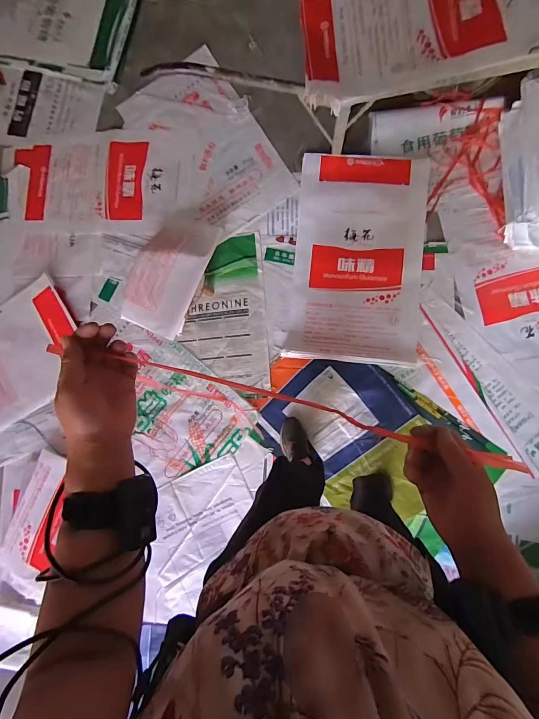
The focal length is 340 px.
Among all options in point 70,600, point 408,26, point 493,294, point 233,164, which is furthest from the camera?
point 233,164

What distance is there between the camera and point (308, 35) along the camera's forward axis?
1.17 metres

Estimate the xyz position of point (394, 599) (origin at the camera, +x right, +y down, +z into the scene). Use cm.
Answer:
(10.9, 20.9, 29.5)

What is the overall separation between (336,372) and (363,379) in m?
0.12

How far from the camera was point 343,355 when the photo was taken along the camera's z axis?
1.37 metres

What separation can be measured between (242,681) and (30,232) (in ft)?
6.55

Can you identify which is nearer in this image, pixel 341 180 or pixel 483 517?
pixel 483 517

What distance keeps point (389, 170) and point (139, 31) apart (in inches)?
54.14

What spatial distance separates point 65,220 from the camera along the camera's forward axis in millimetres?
1618

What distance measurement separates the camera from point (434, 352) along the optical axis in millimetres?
1369

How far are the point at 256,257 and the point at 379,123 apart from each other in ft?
2.54

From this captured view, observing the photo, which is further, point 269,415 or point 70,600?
point 269,415

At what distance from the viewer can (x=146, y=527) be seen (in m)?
0.36

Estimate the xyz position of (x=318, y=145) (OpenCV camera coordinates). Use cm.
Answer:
(21.3, -92.6, 146.2)

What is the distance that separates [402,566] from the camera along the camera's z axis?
42.0 centimetres

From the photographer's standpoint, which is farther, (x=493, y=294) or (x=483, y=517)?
(x=493, y=294)

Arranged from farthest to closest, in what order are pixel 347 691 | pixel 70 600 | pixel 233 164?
pixel 233 164 → pixel 70 600 → pixel 347 691

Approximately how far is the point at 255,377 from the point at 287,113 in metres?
1.17

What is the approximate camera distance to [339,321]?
1414 millimetres

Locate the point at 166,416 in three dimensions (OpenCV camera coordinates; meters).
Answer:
(-0.450, 0.249, 1.498)

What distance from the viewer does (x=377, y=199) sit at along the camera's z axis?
1449 millimetres

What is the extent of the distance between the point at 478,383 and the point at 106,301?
164.7cm

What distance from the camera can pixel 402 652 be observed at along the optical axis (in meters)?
0.23
